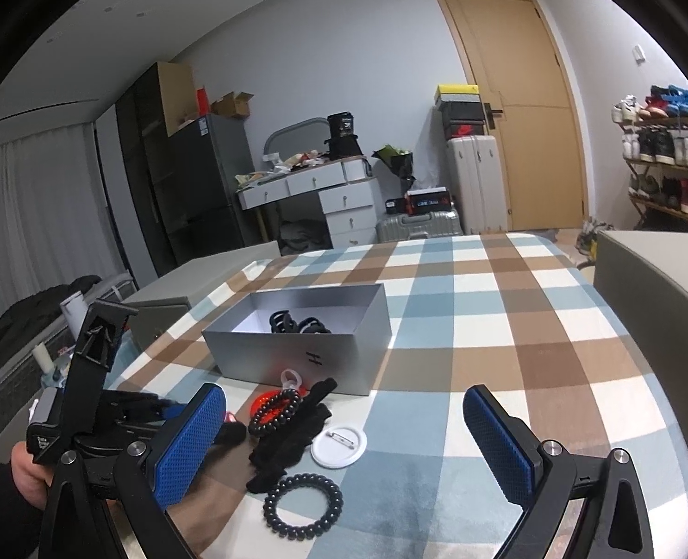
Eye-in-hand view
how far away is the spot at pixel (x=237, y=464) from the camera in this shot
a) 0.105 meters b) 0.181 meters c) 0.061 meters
b)
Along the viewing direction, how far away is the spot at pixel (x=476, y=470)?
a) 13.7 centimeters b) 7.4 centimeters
a)
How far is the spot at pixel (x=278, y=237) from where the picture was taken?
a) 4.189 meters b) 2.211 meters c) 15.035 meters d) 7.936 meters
b)
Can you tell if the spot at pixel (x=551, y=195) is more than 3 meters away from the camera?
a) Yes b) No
b)
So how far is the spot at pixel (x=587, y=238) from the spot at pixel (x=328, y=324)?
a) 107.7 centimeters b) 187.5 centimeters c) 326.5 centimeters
b)
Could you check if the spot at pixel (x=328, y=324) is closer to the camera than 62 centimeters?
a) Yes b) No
a)
